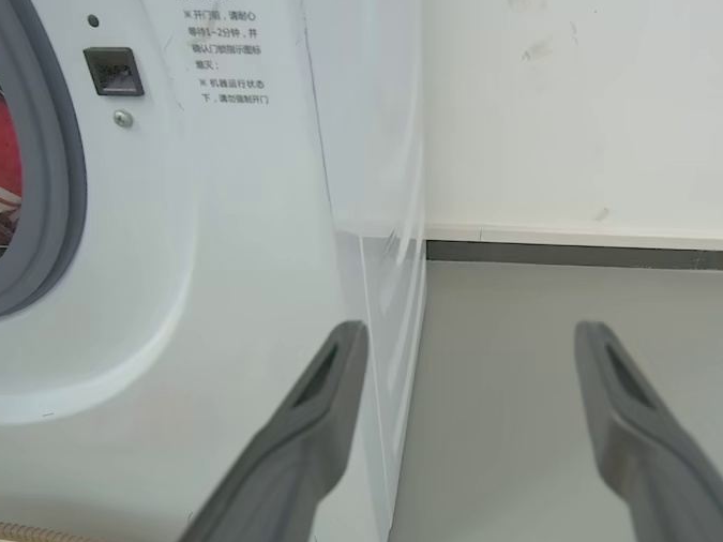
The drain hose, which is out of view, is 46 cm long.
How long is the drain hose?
The drain hose is 46 cm long.
Between the spot at pixel column 129, row 517 and the spot at pixel column 99, row 4, what's closest to the camera? Answer in JSON.
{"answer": "spot at pixel column 99, row 4"}
how far away is the white wall at column 639, row 88 from the camera in this shot
Use centimetres. Answer in JSON.
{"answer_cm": 76.6}
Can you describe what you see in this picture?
Two grey gripper fingers reach in from the bottom, with a white front-loading machine bearing Chinese text on the left and a plain grey surface below a pale wall on the right.
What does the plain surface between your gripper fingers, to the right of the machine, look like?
It is a smooth, plain grey surface that meets a pale off-white wall along a dark strip.
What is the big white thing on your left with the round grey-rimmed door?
It looks like a front-loading washing machine.
Between the spot at pixel column 392, row 439 and the white wall at column 639, row 88, what's the distance? Use centimetres. Answer in JSON.
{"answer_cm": 64.5}
